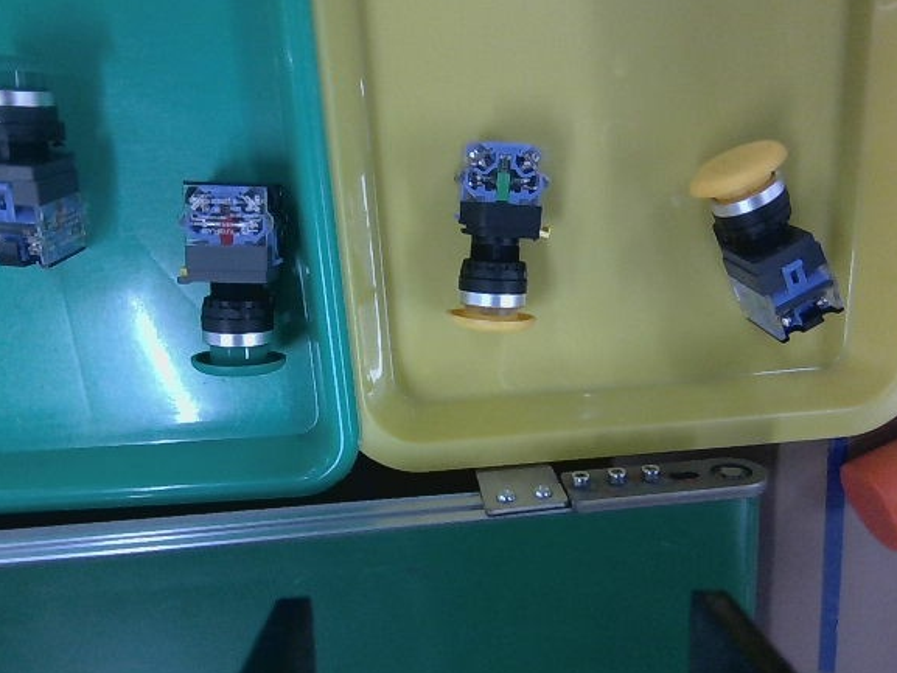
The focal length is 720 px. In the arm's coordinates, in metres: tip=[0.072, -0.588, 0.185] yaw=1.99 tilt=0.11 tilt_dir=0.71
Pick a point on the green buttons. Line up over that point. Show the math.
Green buttons: at (14, 163)
Where the gripper would land: (457, 397)
Error right in the picture ≈ -0.164 m
Error up in the picture ≈ 0.107 m
Picture right, in the arm's axes = (cos(yaw), sin(yaw)) = (cos(1.99), sin(1.99)) = (-0.407, 0.913)
Picture up, in the arm's axes = (-sin(yaw), cos(yaw)) = (-0.913, -0.407)
Move = error right * picture right + error up * picture up = -0.164 * (-0.407, 0.913) + 0.107 * (-0.913, -0.407) = (-0.031, -0.193) m
New position = tip + move = (0.072, -0.588) + (-0.031, -0.193) = (0.041, -0.781) m
Length of the move = sqrt((-0.031)^2 + (-0.193)^2) = 0.195 m
Lined up already (within 0.02 m)? 0.195 >= 0.02, so no
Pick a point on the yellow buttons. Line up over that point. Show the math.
Yellow buttons: at (498, 233)
Where the gripper would land: (457, 397)
Error right in the picture ≈ 0.016 m
Error up in the picture ≈ 0.077 m
Picture right, in the arm's axes = (cos(yaw), sin(yaw)) = (cos(1.99), sin(1.99)) = (-0.407, 0.913)
Picture up, in the arm's axes = (-sin(yaw), cos(yaw)) = (-0.913, -0.407)
Move = error right * picture right + error up * picture up = 0.016 * (-0.407, 0.913) + 0.077 * (-0.913, -0.407) = (-0.077, -0.017) m
New position = tip + move = (0.072, -0.588) + (-0.077, -0.017) = (-0.005, -0.605) m
Length of the move = sqrt((-0.077)^2 + (-0.017)^2) = 0.079 m
Lined up already (within 0.02 m)? 0.079 >= 0.02, so no
